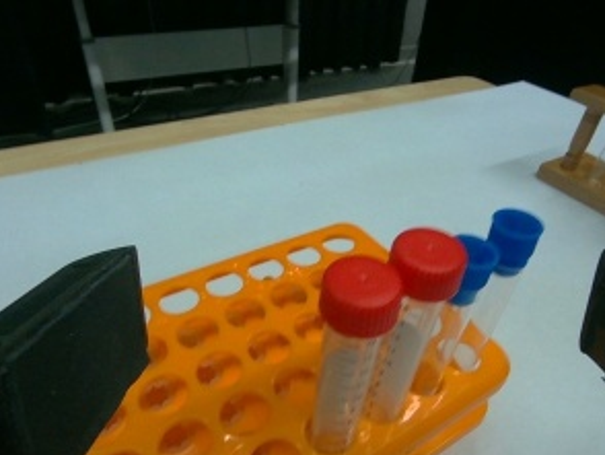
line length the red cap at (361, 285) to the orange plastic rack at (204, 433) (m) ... 0.091
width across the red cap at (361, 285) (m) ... 0.019
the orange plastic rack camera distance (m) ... 0.160
